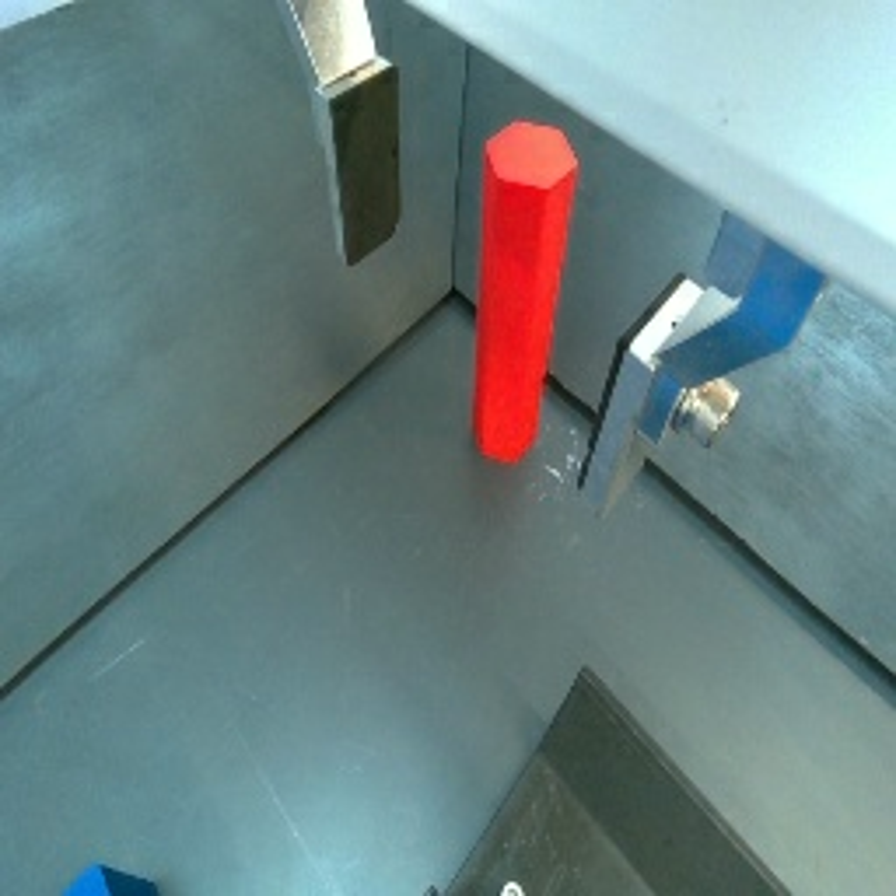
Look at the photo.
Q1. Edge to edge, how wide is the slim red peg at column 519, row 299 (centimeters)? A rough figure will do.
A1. 4

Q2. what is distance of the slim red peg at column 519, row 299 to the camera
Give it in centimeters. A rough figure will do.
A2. 27

